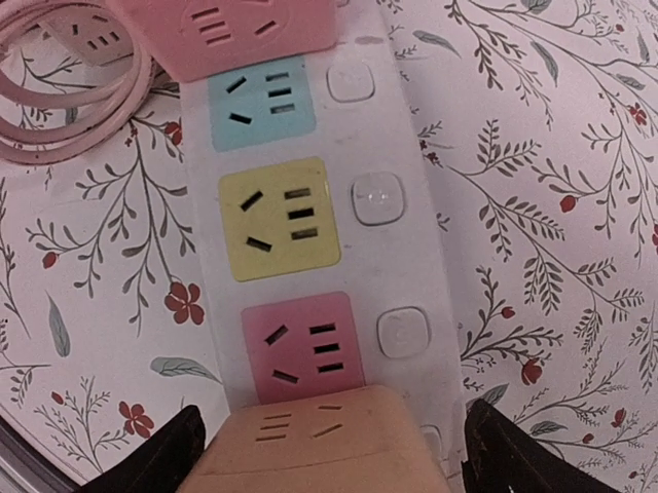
In a frame centered on the pink adapter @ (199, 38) with image x pointing right, is the x coordinate of the tan cube plug negative or positive? positive
Sorting the image centre and the pink adapter by x ascending, which comes first, the centre or the object? the object
